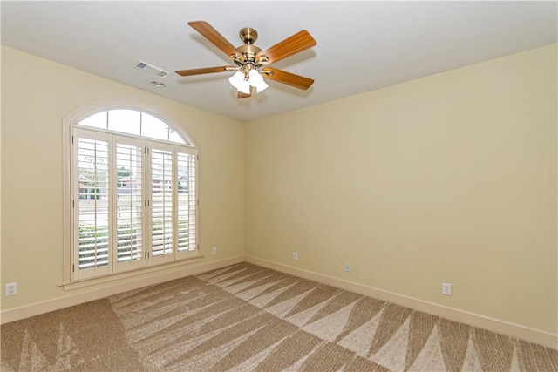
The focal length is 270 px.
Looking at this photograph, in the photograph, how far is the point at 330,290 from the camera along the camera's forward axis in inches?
146

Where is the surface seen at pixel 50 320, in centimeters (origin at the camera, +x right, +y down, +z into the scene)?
(-234, 137, 274)

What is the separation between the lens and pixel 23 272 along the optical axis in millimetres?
2773

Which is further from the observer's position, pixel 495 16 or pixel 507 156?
pixel 507 156

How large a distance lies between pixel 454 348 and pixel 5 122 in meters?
4.74

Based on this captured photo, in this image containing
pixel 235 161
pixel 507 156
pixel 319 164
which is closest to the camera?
pixel 507 156

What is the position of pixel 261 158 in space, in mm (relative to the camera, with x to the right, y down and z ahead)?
(-312, -512, 4914)

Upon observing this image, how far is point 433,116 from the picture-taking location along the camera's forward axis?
305 centimetres

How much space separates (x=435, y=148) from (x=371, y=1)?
1796 millimetres

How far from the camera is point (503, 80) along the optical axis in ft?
8.69

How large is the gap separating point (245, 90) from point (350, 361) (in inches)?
93.6

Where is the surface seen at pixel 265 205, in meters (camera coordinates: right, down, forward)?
(-0.24, 0.35, 4.84)

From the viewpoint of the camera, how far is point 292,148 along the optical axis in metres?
4.46

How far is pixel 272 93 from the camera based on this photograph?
3.73 meters

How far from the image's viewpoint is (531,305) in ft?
8.22

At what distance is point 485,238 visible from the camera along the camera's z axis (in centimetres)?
274

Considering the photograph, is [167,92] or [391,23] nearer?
[391,23]

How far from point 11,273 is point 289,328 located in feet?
9.33

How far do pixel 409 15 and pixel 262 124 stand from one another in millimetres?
3109

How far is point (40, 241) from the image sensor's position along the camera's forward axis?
9.44ft

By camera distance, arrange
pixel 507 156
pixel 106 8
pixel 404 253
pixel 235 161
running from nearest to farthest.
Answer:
pixel 106 8
pixel 507 156
pixel 404 253
pixel 235 161

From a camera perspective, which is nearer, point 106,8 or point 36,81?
point 106,8

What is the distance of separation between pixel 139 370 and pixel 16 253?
1888 mm
